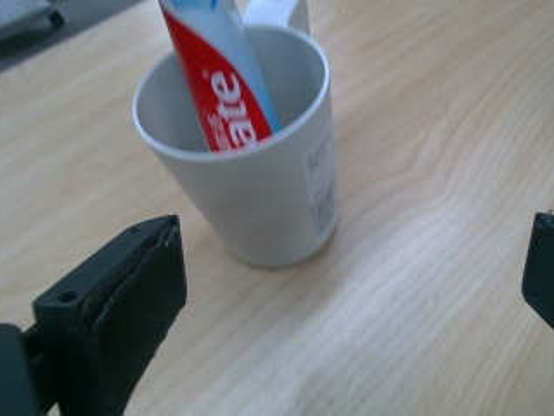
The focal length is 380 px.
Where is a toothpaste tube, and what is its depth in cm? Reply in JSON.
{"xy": [236, 110], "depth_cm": 13.7}
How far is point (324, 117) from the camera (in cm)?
14.1
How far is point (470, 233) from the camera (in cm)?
20.6
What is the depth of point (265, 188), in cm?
14.4
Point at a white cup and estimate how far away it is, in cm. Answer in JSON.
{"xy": [260, 189], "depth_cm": 14.4}
